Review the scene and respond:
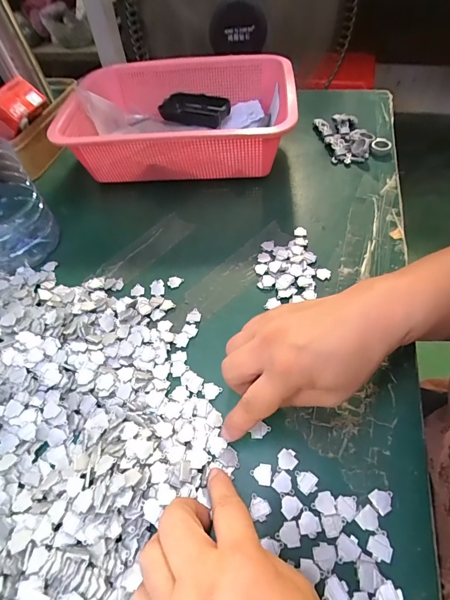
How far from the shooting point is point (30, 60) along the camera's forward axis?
48.4cm

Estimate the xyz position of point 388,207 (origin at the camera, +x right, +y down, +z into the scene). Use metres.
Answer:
(0.195, -0.110, 0.406)

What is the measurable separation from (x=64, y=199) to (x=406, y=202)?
1.554 meters

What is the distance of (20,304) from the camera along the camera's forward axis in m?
0.333

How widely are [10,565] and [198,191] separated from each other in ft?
1.322

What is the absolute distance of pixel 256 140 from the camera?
1.252 feet

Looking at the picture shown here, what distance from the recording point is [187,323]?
32.8 centimetres

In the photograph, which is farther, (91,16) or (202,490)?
(91,16)

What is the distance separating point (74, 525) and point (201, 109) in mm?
530

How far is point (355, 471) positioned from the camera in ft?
0.797

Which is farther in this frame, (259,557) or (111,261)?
(111,261)

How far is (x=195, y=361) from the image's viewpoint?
0.302 meters

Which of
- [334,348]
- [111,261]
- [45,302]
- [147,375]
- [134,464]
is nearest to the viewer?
[334,348]

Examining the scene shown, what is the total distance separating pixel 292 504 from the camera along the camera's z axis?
233 mm

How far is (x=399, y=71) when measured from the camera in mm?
1750

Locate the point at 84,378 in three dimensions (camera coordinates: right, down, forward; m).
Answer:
(-0.118, 0.066, 0.286)

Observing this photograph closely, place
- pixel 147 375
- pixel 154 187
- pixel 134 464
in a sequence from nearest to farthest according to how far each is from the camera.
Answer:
pixel 134 464, pixel 147 375, pixel 154 187

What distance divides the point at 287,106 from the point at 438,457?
372 mm

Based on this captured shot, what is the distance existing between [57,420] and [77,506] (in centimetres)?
7.1

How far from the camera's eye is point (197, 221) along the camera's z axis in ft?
1.354

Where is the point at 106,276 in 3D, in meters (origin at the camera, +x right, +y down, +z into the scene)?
(-0.129, -0.025, 0.371)

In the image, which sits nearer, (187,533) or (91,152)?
(187,533)

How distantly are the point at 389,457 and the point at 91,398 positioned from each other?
23.2 centimetres
